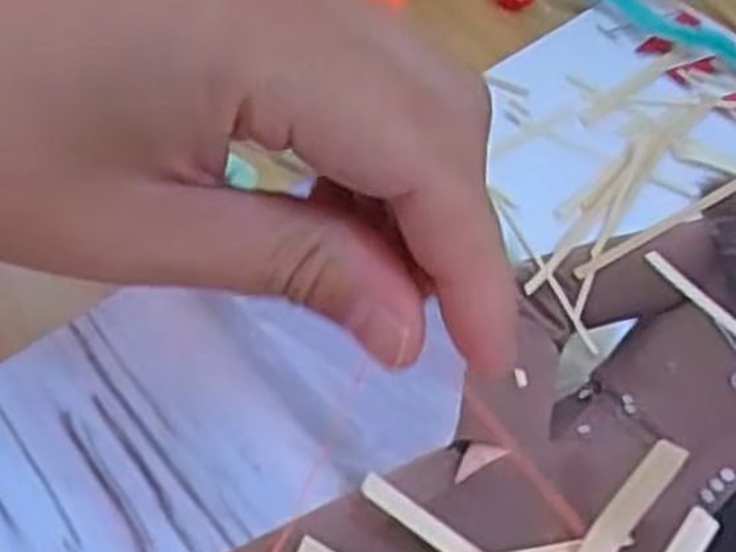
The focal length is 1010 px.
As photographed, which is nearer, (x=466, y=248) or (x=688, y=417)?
(x=466, y=248)

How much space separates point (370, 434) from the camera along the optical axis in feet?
0.91

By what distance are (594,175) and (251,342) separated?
5.05 inches

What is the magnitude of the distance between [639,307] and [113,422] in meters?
0.16

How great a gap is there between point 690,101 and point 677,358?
106mm

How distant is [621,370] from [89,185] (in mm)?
185

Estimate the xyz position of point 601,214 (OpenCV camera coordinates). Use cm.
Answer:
(7.0, -2.0, 32.8)

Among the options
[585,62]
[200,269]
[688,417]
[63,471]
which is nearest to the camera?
[200,269]

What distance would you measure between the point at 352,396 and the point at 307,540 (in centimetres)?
4.3

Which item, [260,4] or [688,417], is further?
[688,417]

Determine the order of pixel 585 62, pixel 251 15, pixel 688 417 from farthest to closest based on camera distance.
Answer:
pixel 585 62 → pixel 688 417 → pixel 251 15

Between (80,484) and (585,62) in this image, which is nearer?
(80,484)

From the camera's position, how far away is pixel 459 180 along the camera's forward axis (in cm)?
16.5

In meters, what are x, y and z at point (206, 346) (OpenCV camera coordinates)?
(-0.045, 0.020, 0.281)

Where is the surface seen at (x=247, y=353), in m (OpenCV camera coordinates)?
(-0.034, 0.021, 0.283)

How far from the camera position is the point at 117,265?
0.18 meters

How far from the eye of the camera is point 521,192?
330 mm

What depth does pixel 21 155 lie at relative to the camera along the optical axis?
156mm

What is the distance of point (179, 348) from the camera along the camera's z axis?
0.913 ft

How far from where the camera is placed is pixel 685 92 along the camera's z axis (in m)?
0.37

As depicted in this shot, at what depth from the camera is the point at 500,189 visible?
331mm

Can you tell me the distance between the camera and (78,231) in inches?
6.58

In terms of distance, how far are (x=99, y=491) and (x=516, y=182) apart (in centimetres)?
16.3
